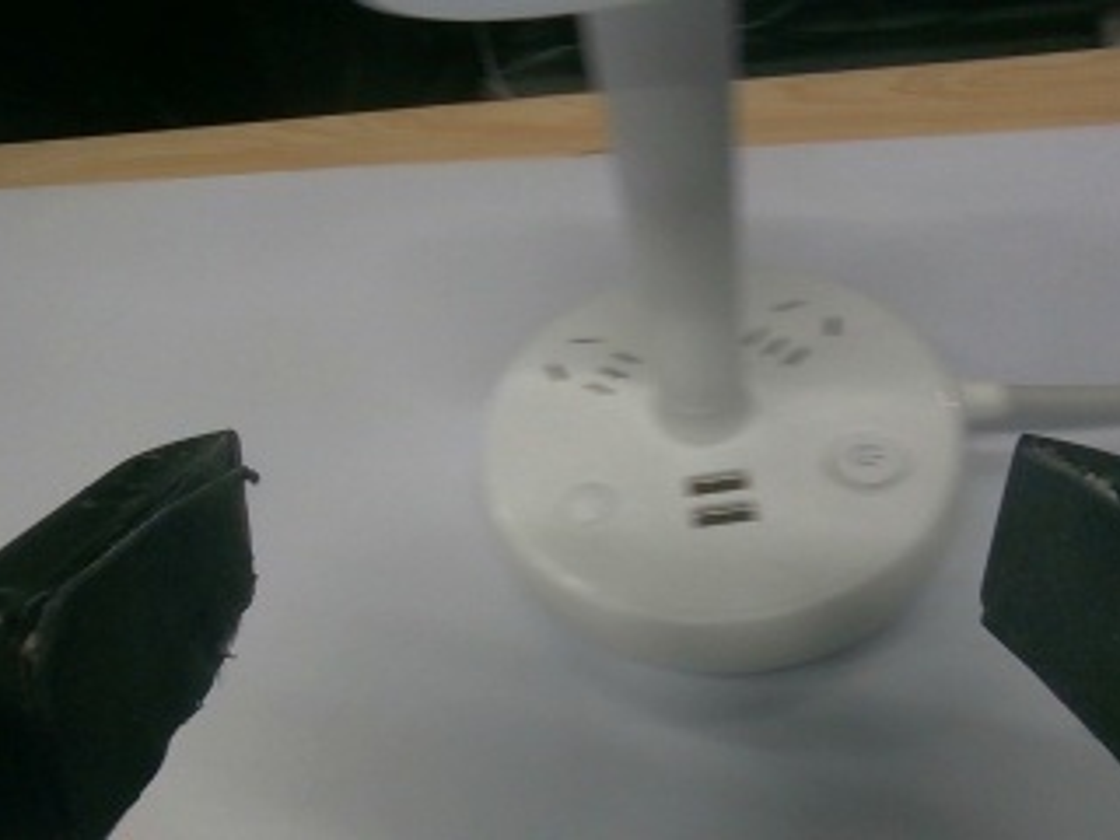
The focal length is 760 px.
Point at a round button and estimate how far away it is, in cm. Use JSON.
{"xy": [869, 460], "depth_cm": 17.0}
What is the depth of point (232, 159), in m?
0.463
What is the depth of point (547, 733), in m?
0.176
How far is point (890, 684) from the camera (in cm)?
16.6
